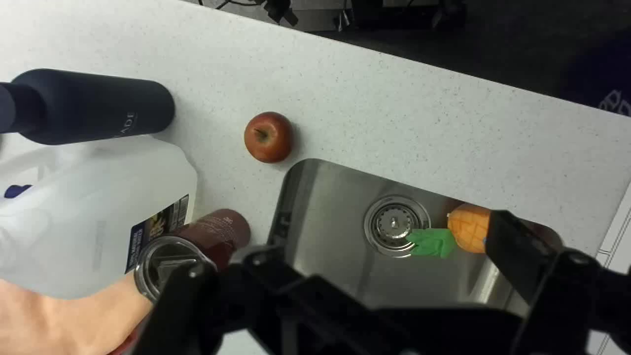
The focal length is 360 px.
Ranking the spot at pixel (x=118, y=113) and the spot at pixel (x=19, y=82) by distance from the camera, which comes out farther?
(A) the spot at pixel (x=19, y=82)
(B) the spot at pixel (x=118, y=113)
(B) the spot at pixel (x=118, y=113)
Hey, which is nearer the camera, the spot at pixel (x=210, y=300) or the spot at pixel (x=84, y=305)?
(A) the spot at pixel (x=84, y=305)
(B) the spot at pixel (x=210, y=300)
(B) the spot at pixel (x=210, y=300)
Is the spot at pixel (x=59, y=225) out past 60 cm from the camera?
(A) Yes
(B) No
(B) No
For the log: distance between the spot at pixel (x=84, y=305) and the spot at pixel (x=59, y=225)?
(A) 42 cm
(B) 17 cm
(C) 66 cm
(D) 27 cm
(D) 27 cm
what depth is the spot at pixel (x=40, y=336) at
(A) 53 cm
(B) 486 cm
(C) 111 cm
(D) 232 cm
(A) 53 cm
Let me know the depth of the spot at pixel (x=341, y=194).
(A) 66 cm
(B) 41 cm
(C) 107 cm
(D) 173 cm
(A) 66 cm
